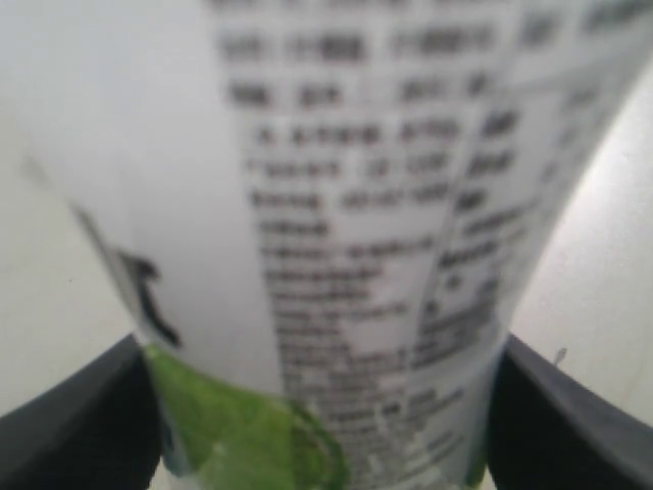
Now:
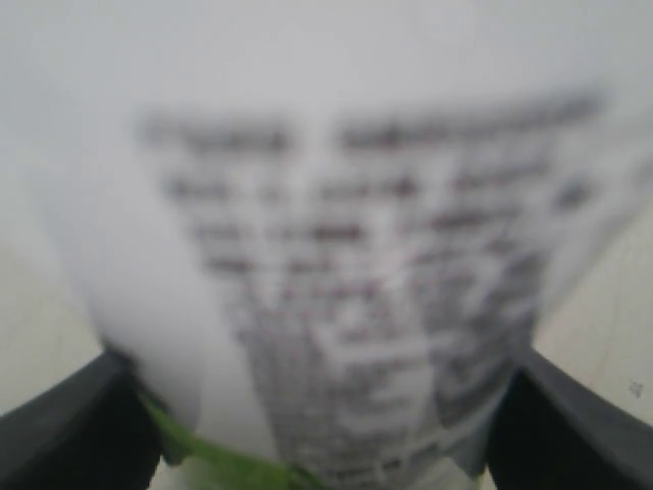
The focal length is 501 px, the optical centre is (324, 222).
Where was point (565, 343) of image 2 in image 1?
[600, 368]
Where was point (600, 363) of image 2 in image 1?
[631, 388]
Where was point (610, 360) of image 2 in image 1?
[640, 386]
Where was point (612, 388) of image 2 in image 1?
[642, 409]
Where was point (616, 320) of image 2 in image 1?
[646, 352]
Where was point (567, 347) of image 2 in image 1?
[602, 372]
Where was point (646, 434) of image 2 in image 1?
on the gripper
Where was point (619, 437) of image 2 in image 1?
on the gripper
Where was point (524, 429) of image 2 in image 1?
on the gripper
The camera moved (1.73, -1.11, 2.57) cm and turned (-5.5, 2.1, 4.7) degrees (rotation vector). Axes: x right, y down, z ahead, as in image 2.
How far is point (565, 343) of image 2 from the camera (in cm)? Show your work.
In image 1: (600, 368)
Lens distortion: small
Corrected for the turn = (600, 368) rotated by (5.5, -2.1, -4.7) degrees = (580, 294)
Shift in y = 294 - 343 = -49 px
Pixels from centre = 294 - 222 = 72 px
Depth = (focal length * move down - pixels from centre * move ahead) / shift = (501 * (-1.11) - 72 * 2.57) / (-49) = (-556.11 - 185.04) / (-49) = -741.15 / (-49) = 15.1 cm
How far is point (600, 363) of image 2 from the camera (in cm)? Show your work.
In image 1: (631, 388)
Lens distortion: small
Corrected for the turn = (631, 388) rotated by (5.5, -2.1, -4.7) degrees = (609, 310)
Shift in y = 310 - 363 = -53 px
Pixels from centre = 310 - 222 = 88 px
Depth = (focal length * move down - pixels from centre * move ahead) / shift = (501 * (-1.11) - 88 * 2.57) / (-53) = (-556.11 - 226.16) / (-53) = -782.27 / (-53) = 14.8 cm
